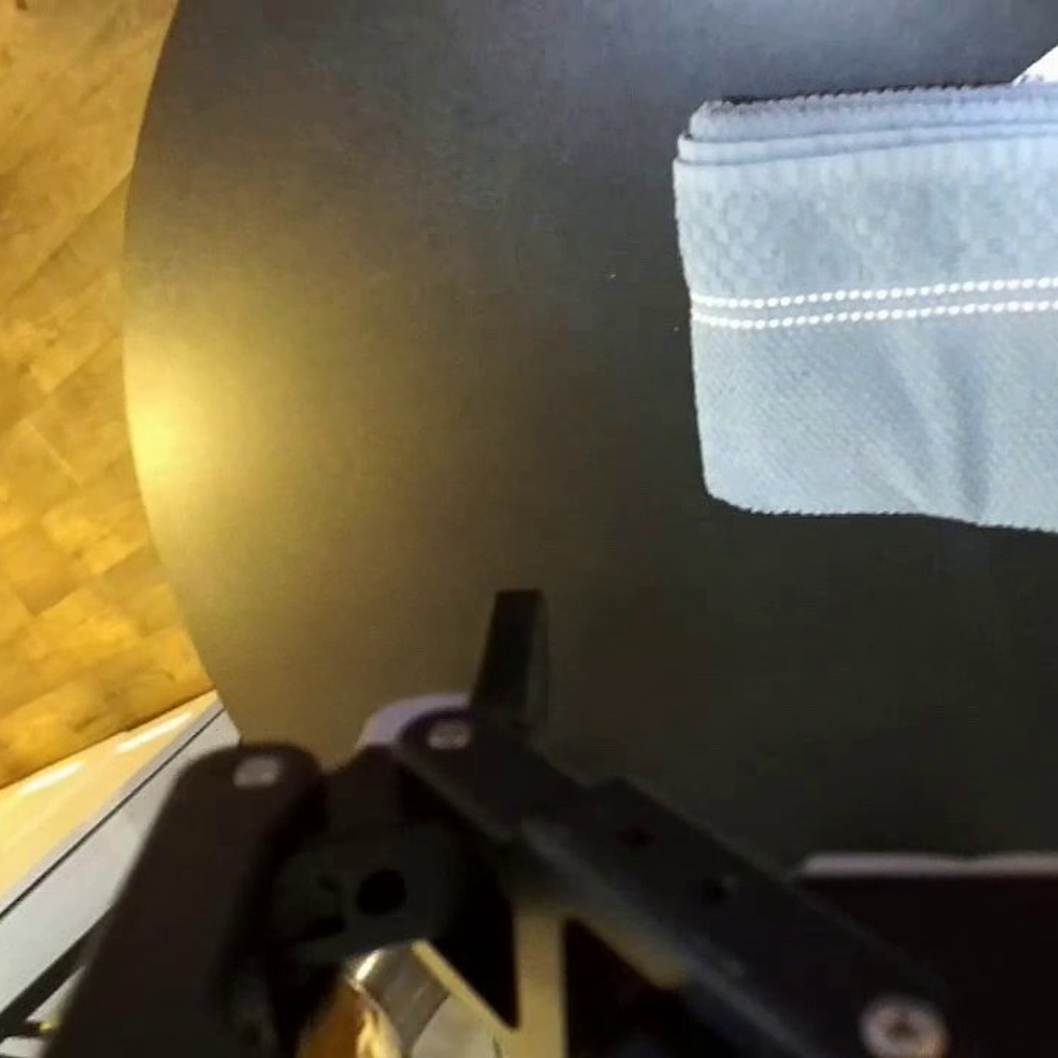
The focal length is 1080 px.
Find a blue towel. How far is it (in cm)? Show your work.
Position in the image: (969, 252)
Edge pixels: (950, 516), (984, 87)
Size in pixels = sqrt((984 - 950)**2 + (516 - 87)**2) = 430 px
Physical size ~ 17.2 cm
Distance from the camera = focal length * physical size / size in pixels = 1080 * 17.2 / 430 = 43.2 cm
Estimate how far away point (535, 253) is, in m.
0.52
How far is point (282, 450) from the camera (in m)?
0.65
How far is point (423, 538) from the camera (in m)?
0.65
